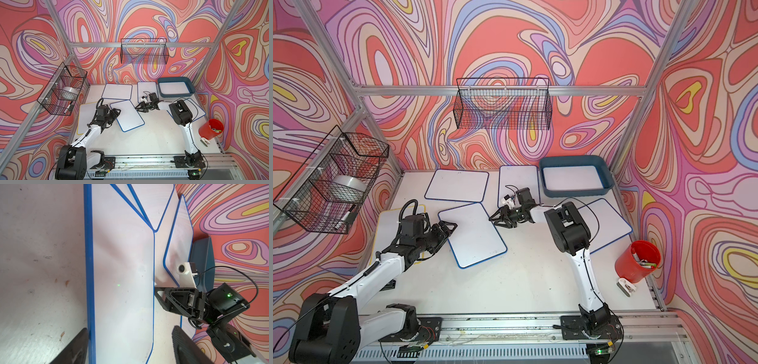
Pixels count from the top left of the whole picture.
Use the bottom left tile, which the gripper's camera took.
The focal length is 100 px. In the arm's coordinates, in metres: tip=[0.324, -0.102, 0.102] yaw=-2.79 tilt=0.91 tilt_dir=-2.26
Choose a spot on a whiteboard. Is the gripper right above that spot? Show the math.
Whiteboard: pixel (122, 280)
Going straight down, the gripper lands at: (84, 310)
Gap right in the picture ≈ 0.075 m
Gap up in the picture ≈ 0.034 m
Picture right, in the arm's axes = (cos(yaw), sin(yaw)) = (cos(-2.79), sin(-2.79)) = (-0.939, -0.344)
Picture up, in the arm's axes = (-sin(yaw), cos(yaw)) = (0.344, -0.939)
Move = gap right × picture right + gap up × picture up = 0.075 × (-0.939, -0.344) + 0.034 × (0.344, -0.939) = (-0.059, -0.058) m
Target = tip + move = (0.324, -0.102) + (-0.059, -0.058) = (0.265, -0.160) m
Length of the move = √((-0.059)² + (-0.058)²) = 0.083 m
Lined up (within 0.02 m)? 0.083 ≥ 0.02, so no
